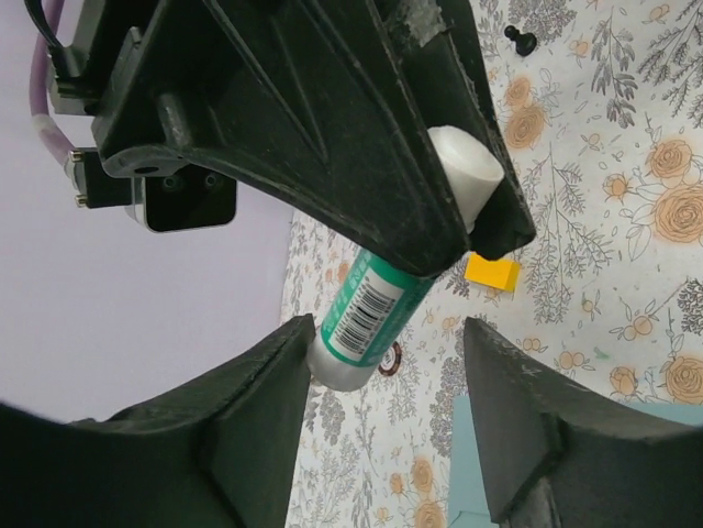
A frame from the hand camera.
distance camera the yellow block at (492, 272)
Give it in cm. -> It's 39.7 centimetres away.
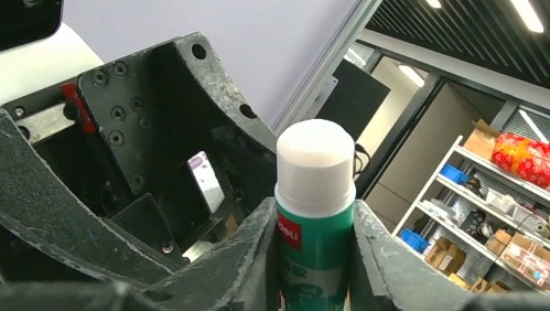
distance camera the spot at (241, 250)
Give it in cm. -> It's 9.9 centimetres away.
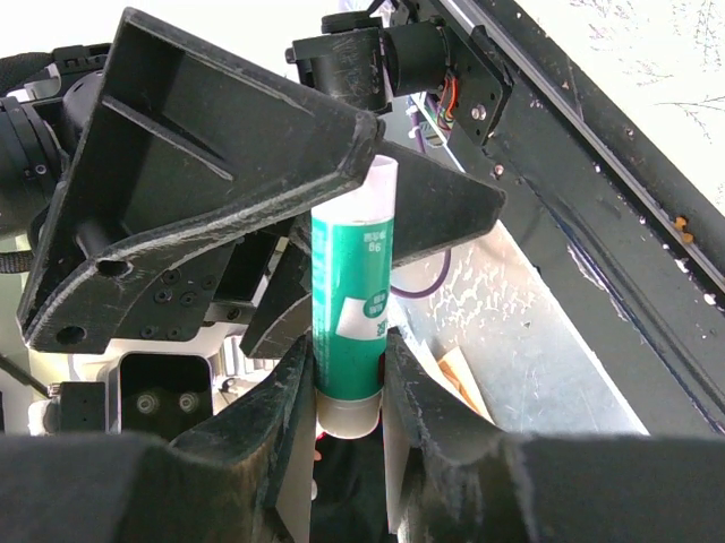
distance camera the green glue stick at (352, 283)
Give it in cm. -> It's 11.3 centimetres away.
